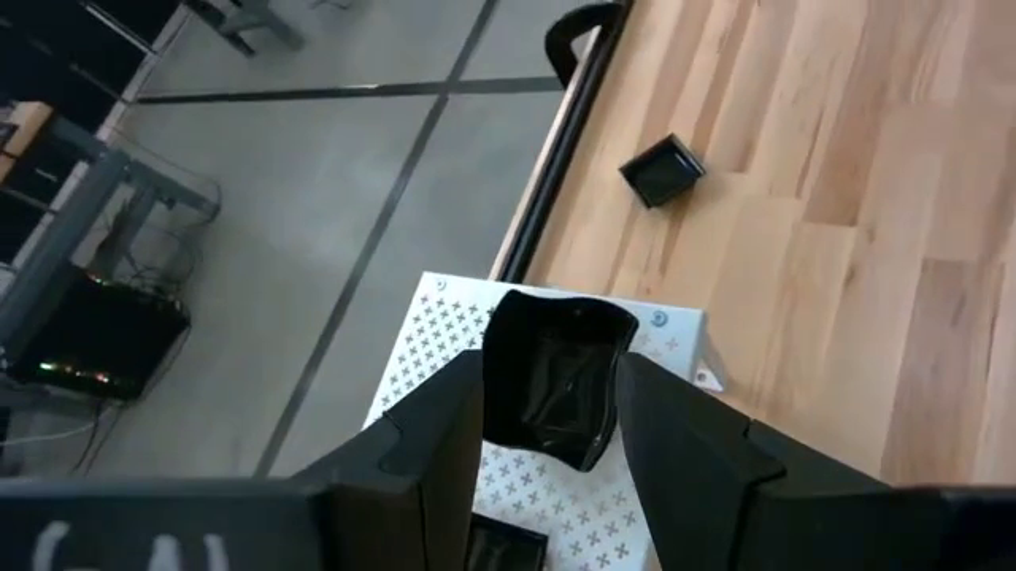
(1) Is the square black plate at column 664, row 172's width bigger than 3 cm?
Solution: yes
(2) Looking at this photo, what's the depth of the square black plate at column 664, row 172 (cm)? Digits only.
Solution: 48.8
